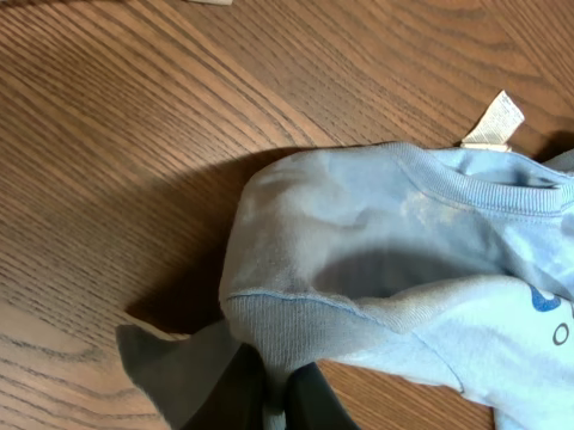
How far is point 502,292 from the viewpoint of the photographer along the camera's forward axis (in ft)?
0.742

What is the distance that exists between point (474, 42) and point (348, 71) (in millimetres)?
87

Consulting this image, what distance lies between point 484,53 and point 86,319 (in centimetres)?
27.5

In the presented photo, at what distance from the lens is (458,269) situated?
0.234 metres

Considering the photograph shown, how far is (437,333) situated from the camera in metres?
0.222

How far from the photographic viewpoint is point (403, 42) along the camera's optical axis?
0.733 feet

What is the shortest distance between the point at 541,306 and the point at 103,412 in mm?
259

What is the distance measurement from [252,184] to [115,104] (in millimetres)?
76

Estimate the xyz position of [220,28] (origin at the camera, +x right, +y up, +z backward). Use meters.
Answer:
(-0.033, 0.093, -0.191)

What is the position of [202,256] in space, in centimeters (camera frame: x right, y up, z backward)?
(-4.5, -2.2, -20.5)

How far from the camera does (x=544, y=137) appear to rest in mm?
266

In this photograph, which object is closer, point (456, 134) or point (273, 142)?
point (273, 142)

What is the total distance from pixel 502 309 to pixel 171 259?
0.628 ft

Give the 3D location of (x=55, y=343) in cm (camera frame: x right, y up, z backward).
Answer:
(-11.5, -6.4, -18.8)

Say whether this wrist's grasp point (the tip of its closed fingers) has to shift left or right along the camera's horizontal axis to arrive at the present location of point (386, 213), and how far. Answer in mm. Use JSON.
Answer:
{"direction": "right", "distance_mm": 60}

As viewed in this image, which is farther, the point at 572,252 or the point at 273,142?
the point at 572,252

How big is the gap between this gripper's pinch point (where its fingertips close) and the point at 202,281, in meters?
0.119

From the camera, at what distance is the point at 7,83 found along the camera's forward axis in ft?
0.546

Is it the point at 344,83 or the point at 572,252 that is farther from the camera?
the point at 572,252

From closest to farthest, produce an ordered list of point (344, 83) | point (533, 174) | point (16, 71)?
point (16, 71) → point (344, 83) → point (533, 174)

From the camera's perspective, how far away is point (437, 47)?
23.1 centimetres

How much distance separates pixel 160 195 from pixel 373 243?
0.385 ft

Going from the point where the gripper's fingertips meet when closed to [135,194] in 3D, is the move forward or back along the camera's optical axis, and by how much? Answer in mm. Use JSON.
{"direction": "forward", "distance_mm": 95}

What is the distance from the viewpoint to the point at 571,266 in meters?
0.256

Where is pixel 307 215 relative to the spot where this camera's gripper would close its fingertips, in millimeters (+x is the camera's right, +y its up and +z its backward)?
(14, 34, -104)

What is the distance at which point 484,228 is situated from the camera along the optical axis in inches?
9.38

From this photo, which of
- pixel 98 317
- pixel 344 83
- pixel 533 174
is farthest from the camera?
pixel 533 174
